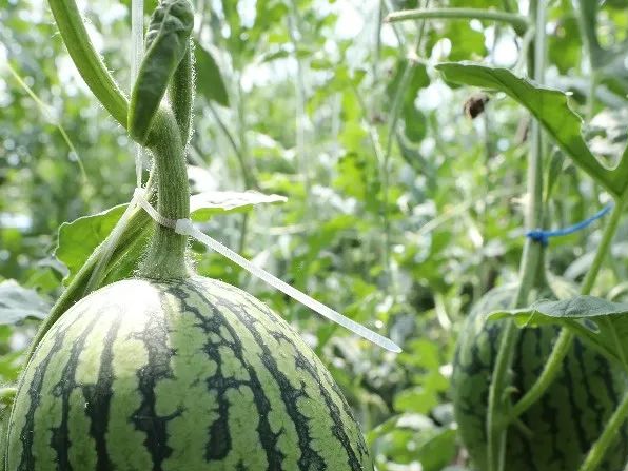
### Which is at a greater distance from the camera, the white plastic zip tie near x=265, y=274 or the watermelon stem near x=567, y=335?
The watermelon stem.

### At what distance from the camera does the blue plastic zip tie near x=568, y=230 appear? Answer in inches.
35.3 inches.

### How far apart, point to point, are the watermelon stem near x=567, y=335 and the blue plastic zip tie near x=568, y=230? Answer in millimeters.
97 millimeters.

